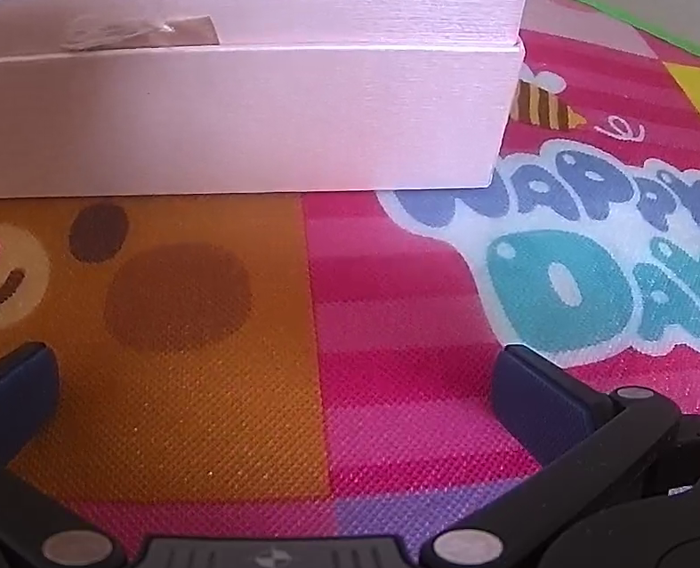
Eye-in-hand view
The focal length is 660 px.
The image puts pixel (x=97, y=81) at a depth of 16 cm.
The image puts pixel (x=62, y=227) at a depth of 18 cm.
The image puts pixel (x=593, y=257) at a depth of 19 cm.
